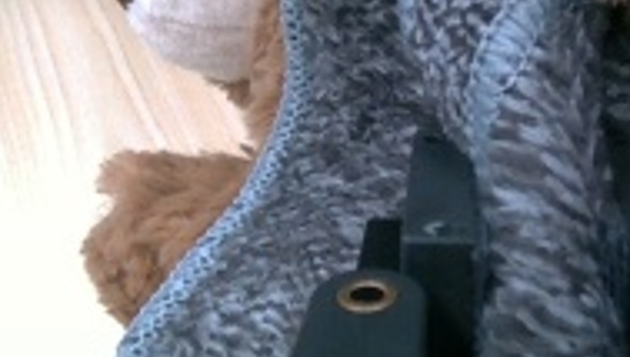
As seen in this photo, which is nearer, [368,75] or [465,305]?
[465,305]

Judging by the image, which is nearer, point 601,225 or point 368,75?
point 601,225

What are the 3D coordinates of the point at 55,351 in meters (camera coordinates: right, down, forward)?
(-0.070, 0.047, 0.219)

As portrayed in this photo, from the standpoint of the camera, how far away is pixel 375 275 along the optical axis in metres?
0.07

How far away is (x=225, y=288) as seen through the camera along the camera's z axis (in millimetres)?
121

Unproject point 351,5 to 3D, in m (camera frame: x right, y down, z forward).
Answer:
(0.007, -0.031, 0.130)

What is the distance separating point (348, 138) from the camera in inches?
5.18

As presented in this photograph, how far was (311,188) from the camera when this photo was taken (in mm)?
130

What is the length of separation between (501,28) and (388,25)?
38mm

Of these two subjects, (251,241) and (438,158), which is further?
(251,241)

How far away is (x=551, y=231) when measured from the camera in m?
0.08

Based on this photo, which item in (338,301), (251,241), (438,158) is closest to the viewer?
(338,301)

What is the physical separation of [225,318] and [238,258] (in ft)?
0.05

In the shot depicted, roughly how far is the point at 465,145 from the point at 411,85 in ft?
0.10

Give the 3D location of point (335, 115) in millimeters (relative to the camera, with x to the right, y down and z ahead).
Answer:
(4, -12, 136)

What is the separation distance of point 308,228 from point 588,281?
2.17 inches

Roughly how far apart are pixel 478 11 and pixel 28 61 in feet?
0.75

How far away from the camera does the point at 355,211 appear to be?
0.12 meters

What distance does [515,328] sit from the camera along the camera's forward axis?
3.00 inches

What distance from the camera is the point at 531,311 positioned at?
3.00 inches

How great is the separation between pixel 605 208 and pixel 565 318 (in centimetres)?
1.6

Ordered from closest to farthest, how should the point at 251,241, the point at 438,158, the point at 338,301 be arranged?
1. the point at 338,301
2. the point at 438,158
3. the point at 251,241

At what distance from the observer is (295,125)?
140 mm
